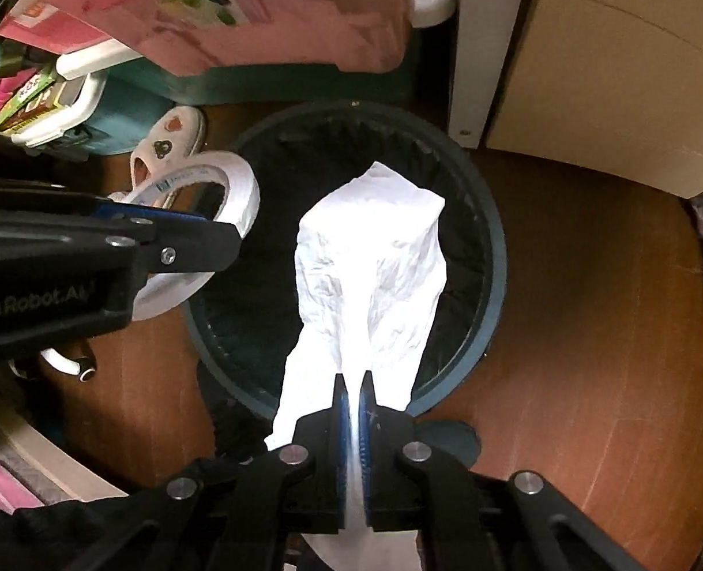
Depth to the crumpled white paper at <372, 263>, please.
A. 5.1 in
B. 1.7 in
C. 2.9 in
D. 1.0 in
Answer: A. 5.1 in
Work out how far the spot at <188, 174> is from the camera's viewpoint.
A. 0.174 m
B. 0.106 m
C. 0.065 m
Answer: A. 0.174 m
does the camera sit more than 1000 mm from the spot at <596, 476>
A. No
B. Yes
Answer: A. No
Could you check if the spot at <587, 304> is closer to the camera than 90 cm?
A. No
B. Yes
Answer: B. Yes
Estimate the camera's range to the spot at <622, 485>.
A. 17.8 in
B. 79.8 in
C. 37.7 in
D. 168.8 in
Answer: A. 17.8 in
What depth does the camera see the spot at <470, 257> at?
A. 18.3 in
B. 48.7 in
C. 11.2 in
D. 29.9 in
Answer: C. 11.2 in
